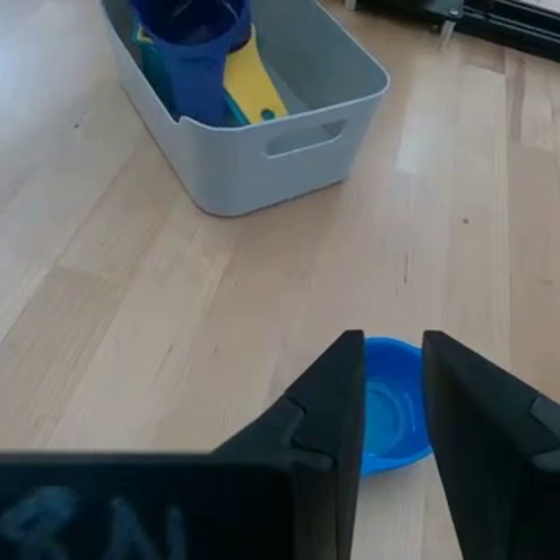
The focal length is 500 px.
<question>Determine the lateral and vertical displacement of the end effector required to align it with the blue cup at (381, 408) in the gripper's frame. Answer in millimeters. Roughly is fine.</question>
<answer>Right by 13 millimetres, down by 102 millimetres.</answer>
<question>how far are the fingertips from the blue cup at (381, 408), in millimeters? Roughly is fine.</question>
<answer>167 millimetres.</answer>
